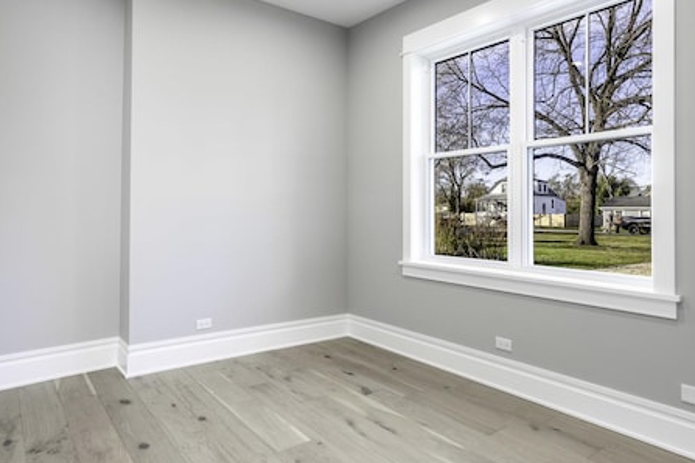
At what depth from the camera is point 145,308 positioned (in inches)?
130

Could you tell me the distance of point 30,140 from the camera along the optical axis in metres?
3.05

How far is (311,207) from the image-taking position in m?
4.19

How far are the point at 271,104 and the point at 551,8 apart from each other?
7.23ft

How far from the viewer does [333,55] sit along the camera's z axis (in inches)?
169

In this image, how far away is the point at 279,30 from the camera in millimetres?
3921

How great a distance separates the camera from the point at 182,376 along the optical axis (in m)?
3.26

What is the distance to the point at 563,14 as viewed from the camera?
289cm

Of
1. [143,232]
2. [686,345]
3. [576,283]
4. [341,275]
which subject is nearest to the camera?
[686,345]

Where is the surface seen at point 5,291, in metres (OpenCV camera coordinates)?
(-2.22, 0.39, 3.00)

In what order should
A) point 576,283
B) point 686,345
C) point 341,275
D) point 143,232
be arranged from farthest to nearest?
1. point 341,275
2. point 143,232
3. point 576,283
4. point 686,345

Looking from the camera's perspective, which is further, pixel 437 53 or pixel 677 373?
pixel 437 53

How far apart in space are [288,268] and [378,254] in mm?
800

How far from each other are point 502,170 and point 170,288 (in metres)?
2.56

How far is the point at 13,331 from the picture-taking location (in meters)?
3.03

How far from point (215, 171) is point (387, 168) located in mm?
1431

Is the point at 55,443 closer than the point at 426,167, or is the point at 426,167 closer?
the point at 55,443

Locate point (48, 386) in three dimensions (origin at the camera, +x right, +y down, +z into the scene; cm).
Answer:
(-195, 101, 304)

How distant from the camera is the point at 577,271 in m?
2.87

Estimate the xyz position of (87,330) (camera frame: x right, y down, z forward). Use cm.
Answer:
(-186, 70, 331)

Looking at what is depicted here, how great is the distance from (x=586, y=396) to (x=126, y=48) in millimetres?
3793

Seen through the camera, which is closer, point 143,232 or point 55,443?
point 55,443

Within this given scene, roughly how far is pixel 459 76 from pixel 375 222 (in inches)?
54.8
